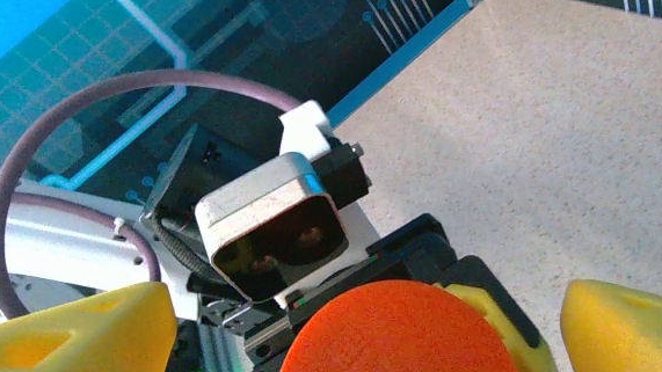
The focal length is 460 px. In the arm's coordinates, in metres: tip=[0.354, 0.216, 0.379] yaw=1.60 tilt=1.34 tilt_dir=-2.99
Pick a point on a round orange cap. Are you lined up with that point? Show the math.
Round orange cap: at (394, 345)
Spot straight below the gripper: (375, 311)
Offset right in the image: about 0.004 m
Offset up in the image: about -0.007 m
Image right, in the arm's axes = (cos(yaw), sin(yaw)) = (cos(1.60), sin(1.60)) = (-0.029, 1.000)
Image up, in the arm's axes = (-sin(yaw), cos(yaw)) = (-1.000, -0.029)
Move = offset right * image right + offset up * image up = 0.004 * (-0.029, 1.000) + (-0.007) * (-1.000, -0.029) = (0.007, 0.004) m
Target = tip + move = (0.354, 0.216) + (0.007, 0.004) = (0.361, 0.220) m
Length of the move = sqrt(0.007^2 + 0.004^2) = 0.008 m
Lined up (within 0.02 m)? 0.008 < 0.02, so yes
